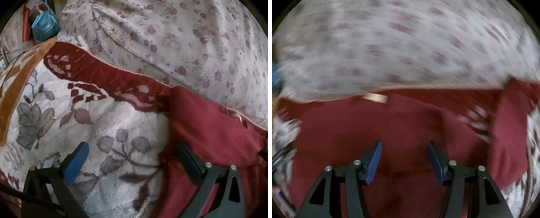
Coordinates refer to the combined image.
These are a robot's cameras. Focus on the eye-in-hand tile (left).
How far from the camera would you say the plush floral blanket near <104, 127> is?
14.4 cm
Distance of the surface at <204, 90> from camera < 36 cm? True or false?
true
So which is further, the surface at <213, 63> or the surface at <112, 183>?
the surface at <213, 63>
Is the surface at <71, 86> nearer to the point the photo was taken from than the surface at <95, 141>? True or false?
false
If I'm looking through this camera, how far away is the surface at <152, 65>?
25.8 cm
